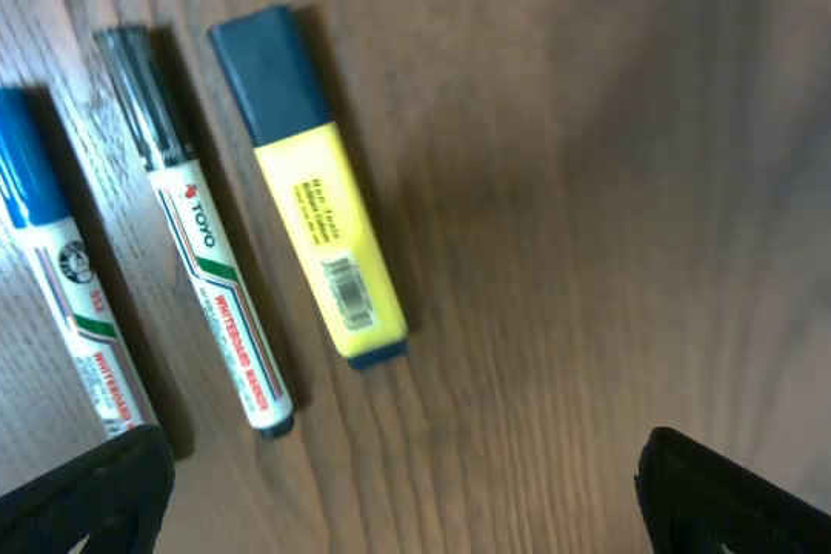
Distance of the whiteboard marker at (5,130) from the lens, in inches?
5.3 inches.
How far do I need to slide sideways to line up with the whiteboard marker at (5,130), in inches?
Left: 4.3 inches.
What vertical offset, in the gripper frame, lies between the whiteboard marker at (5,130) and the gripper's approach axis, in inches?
Up: 1.9 inches.
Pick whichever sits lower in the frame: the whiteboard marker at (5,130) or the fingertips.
The fingertips.
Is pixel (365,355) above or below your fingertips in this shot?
Above.
